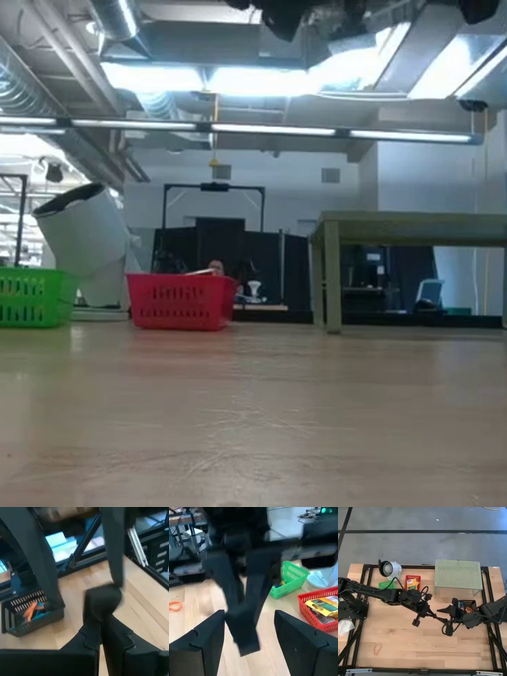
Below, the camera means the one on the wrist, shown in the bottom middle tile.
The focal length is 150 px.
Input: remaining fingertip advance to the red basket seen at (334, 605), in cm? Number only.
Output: 25.3
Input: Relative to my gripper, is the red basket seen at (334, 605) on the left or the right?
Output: right
